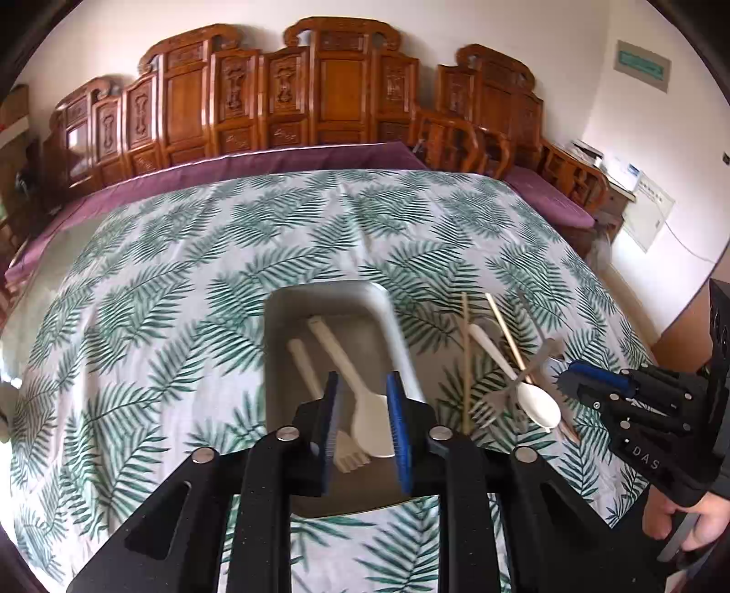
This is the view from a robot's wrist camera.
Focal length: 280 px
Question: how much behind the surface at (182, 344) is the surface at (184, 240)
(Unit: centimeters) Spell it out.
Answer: Twelve centimetres.

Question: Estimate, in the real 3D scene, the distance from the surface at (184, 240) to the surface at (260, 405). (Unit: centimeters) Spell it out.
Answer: Thirty-three centimetres.

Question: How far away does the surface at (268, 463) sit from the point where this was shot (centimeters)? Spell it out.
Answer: Seven centimetres.

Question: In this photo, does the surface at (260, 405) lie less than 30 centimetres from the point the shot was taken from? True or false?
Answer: True.

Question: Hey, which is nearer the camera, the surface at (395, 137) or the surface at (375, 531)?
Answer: The surface at (375, 531).

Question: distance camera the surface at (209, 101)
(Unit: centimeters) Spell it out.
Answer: Eighty-two centimetres.

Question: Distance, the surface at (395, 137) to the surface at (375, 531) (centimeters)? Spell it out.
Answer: One hundred thirty-six centimetres.

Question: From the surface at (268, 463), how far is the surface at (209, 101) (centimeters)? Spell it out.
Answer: One hundred thirty-seven centimetres.

